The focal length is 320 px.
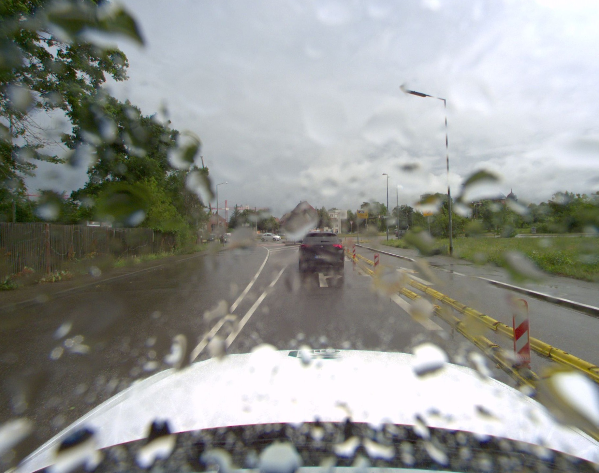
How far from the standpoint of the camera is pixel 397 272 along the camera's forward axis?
10319 millimetres

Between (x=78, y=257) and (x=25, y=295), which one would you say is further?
(x=78, y=257)

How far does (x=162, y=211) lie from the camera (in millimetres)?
27087

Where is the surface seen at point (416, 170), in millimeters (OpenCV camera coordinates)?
(6897, -3800, 18240)

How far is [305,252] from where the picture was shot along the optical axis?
1167 centimetres

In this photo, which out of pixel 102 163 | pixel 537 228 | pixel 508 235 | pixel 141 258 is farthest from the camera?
pixel 537 228

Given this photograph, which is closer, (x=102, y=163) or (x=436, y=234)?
(x=102, y=163)

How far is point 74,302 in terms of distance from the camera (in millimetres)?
13435

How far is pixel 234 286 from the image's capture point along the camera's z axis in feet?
30.2

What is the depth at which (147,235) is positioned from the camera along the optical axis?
2110 cm

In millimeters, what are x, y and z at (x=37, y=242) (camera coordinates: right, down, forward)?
(-9458, 205, 11765)

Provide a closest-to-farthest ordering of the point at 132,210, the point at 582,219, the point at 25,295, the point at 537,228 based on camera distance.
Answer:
1. the point at 25,295
2. the point at 132,210
3. the point at 582,219
4. the point at 537,228

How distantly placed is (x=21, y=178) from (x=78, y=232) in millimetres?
7923

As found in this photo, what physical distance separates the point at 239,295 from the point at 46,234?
9.25m

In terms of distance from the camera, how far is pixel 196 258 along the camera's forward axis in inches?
898

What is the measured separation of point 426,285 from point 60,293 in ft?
33.3

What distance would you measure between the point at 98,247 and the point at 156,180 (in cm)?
1653

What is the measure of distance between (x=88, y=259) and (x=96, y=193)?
59.1 ft

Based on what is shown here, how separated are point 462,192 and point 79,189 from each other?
31.6 metres

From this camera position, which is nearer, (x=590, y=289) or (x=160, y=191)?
(x=590, y=289)

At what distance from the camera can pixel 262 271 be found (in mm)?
12400

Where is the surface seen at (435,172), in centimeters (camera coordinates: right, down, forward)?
(787, -363, 1789)

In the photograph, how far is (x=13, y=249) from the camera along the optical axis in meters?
10.7
